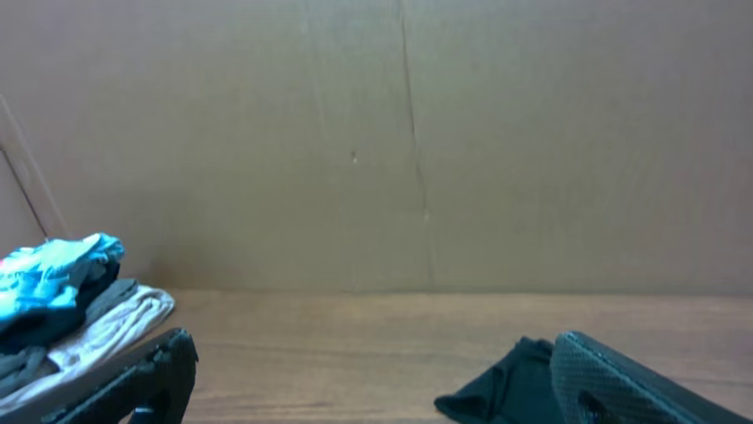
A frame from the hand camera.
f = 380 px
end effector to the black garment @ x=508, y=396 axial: 22 cm
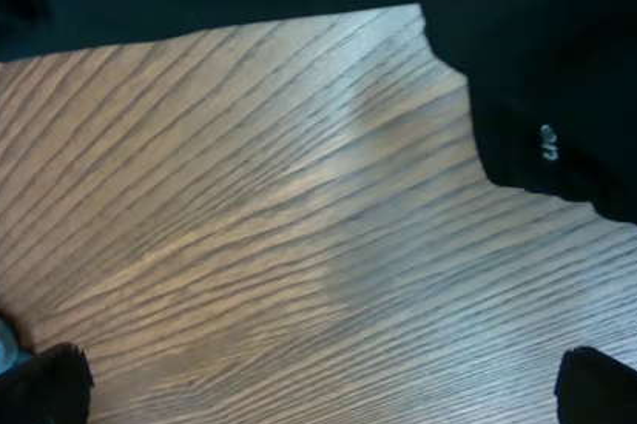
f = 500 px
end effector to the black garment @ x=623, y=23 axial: 6 cm
